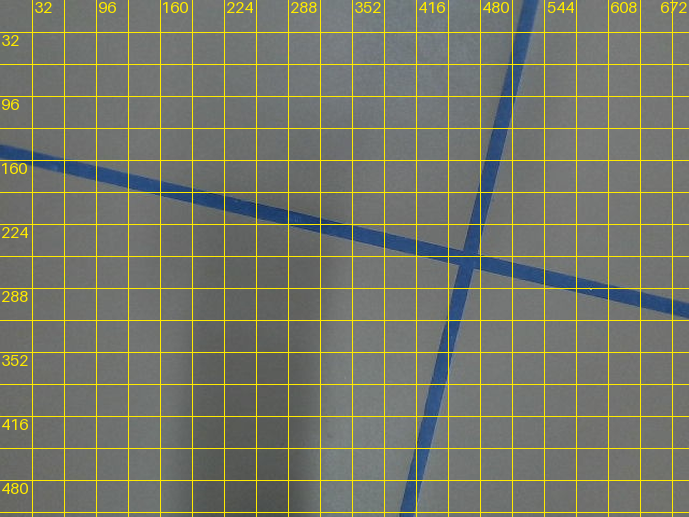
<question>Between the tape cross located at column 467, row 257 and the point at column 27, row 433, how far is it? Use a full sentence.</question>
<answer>In the real scene, the point at column 27, row 433 and the tape cross located at column 467, row 257 are separated by 32.5 centimeters, point to point.</answer>
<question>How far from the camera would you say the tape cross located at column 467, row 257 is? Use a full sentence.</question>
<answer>Seen from the camera, the tape cross located at column 467, row 257 lies at a depth of 33.2 centimeters.</answer>
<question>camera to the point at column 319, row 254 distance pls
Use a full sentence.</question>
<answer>The distance from the camera to the point at column 319, row 254 comes out to 33.5 centimeters.</answer>
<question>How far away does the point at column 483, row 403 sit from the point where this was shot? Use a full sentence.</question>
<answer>The camera depth at the point at column 483, row 403 is 33.4 centimeters.</answer>
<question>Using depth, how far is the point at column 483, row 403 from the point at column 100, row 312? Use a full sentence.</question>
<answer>From the point at column 483, row 403 to the point at column 100, row 312 it is 26.7 centimeters.</answer>
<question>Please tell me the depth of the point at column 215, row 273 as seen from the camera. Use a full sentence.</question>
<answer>The camera depth at the point at column 215, row 273 is 33.7 centimeters.</answer>
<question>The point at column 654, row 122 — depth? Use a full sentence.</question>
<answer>The z-distance from the camera to the point at column 654, row 122 is 32.7 centimeters.</answer>
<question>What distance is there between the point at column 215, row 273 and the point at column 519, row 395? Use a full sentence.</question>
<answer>distance from the point at column 215, row 273 to the point at column 519, row 395 is roughly 22.0 centimeters</answer>
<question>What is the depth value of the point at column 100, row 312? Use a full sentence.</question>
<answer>The distance from the camera to the point at column 100, row 312 is 33.9 centimeters.</answer>
